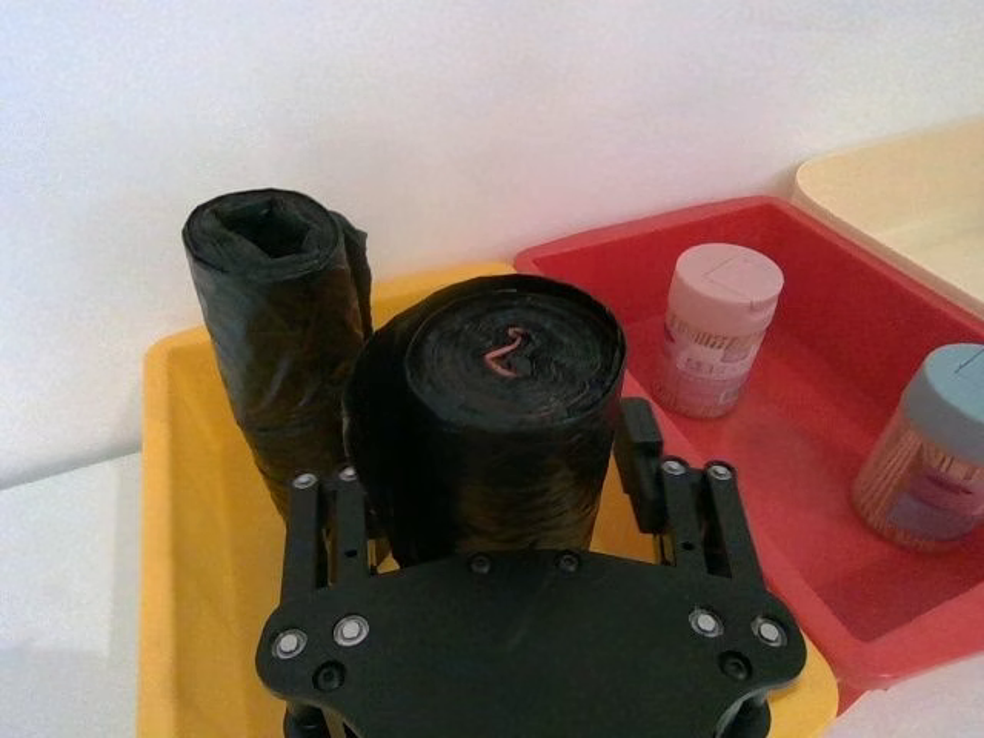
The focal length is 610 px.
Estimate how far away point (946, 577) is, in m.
0.264
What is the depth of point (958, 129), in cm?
44.6
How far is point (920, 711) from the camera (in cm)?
23.1
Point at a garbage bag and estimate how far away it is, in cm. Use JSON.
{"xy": [279, 262], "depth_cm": 15.8}
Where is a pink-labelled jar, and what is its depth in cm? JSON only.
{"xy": [726, 288], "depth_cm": 28.2}
